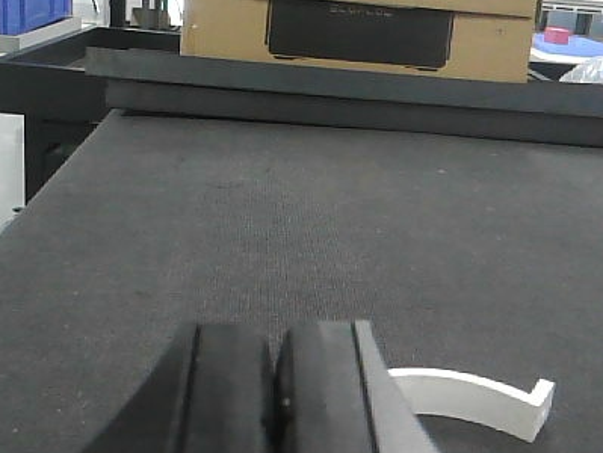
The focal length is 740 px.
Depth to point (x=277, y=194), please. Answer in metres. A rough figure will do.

Point (x=277, y=194) sits about 0.71 m away.

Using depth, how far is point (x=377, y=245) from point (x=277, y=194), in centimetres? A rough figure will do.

13 cm or so.

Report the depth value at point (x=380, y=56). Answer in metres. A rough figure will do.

0.96 m from the camera.

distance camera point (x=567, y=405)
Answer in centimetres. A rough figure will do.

43 cm from the camera.

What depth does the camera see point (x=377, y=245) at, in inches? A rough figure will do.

The camera is 24 in from point (x=377, y=245).

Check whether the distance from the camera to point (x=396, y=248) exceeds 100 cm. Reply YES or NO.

NO.

